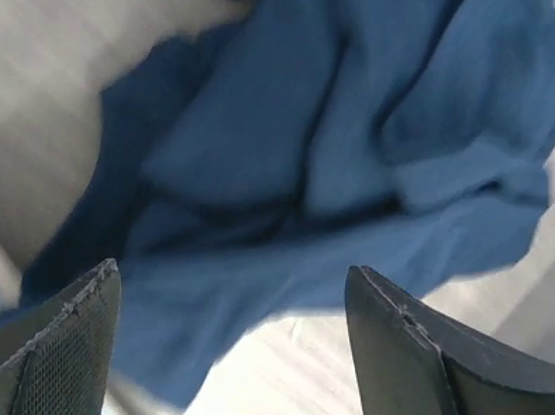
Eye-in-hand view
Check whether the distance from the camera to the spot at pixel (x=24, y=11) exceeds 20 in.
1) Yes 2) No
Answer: 2
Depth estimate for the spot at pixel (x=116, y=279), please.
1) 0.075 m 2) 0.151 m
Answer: 2
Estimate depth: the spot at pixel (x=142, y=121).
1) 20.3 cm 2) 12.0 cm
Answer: 1
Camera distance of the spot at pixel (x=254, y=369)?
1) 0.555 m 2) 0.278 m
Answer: 2
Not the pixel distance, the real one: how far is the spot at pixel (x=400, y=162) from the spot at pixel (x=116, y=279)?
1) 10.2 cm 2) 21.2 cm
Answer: 1
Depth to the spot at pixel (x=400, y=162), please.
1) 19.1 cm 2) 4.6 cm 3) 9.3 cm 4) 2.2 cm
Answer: 1
